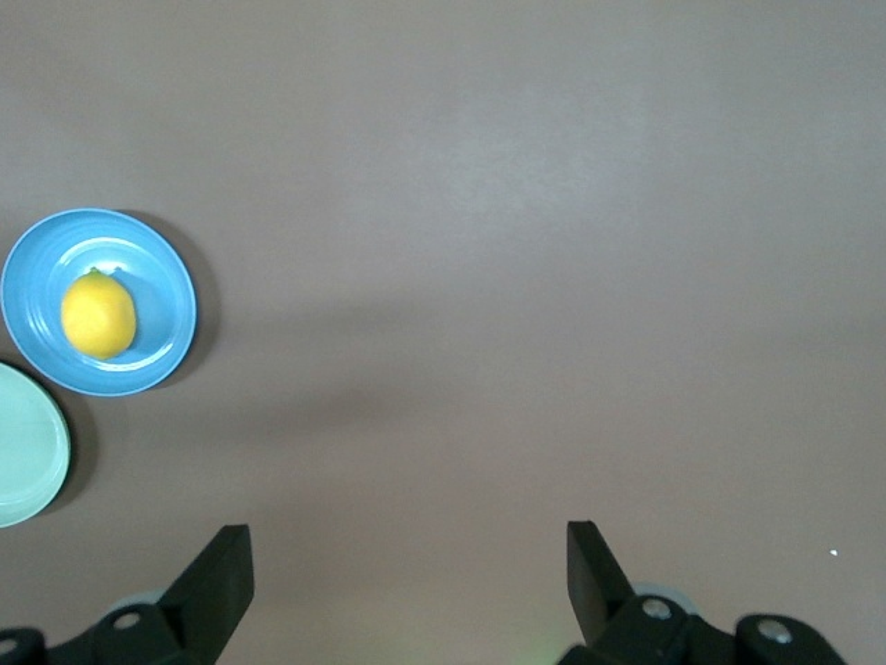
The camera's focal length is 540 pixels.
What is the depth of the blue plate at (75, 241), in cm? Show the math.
Physical size ≈ 19.7 cm
Edge pixels: (98, 209), (98, 395)
Size in the image = 395 - 209 = 186 px
Distance = focal length × physical size / size in the image = 540 × 19.7 / 186 = 57.2 cm
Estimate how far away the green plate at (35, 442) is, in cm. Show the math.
Physical size ≈ 15.0 cm
Edge pixels: (35, 383), (35, 514)
Size in the image = 514 - 383 = 131 px
Distance = focal length × physical size / size in the image = 540 × 15.0 / 131 = 61.8 cm
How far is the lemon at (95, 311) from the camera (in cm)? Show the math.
Physical size ≈ 8.0 cm
Edge pixels: (74, 281), (122, 350)
Size in the image = √((122 - 74)² + (350 - 281)²) = 84 px
Distance = focal length × physical size / size in the image = 540 × 8.0 / 84 = 51.4 cm
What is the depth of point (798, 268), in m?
0.592
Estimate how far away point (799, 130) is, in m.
0.565
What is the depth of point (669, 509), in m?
0.640
